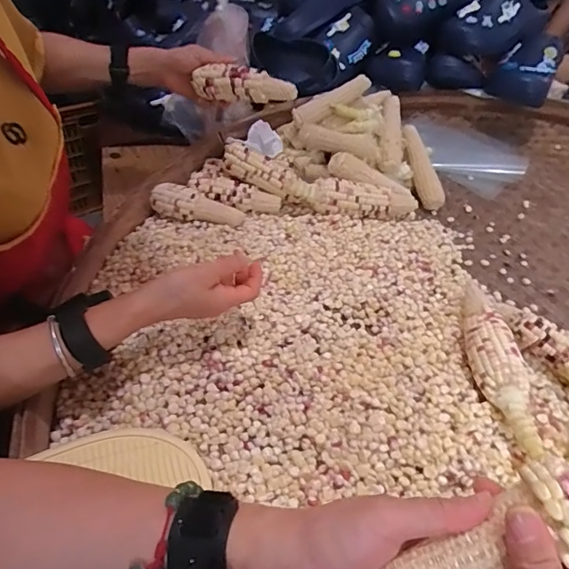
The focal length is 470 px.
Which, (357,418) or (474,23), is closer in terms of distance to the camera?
(357,418)

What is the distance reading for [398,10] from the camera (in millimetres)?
945

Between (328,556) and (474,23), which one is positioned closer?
(328,556)

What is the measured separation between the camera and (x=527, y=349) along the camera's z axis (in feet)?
1.737

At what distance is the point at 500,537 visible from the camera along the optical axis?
0.244m

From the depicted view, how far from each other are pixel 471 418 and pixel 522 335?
127 millimetres

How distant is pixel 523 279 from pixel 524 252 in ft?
0.253

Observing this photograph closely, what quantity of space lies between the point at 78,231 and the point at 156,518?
51.9 centimetres

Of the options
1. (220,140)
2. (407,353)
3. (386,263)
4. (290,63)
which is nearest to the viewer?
(407,353)

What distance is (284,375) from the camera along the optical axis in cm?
49.7

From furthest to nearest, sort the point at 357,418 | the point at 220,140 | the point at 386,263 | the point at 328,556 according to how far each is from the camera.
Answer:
the point at 220,140 → the point at 386,263 → the point at 357,418 → the point at 328,556

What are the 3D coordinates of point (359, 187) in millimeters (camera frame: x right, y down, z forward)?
(114, -147, 703)

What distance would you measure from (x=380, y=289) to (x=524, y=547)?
1.314ft

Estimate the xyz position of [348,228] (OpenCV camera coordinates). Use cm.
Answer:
(9.6, -8.3, 69.5)

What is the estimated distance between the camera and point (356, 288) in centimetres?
60.1

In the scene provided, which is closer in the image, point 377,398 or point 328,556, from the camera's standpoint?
point 328,556

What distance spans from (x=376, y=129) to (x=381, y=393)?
475 millimetres

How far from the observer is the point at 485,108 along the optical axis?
38.50 inches

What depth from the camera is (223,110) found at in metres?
0.827

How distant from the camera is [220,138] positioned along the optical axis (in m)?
0.783

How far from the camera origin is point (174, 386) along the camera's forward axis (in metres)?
0.476

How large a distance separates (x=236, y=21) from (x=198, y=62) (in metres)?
0.111

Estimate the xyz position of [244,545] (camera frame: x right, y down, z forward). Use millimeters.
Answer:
(-23, 151, 269)
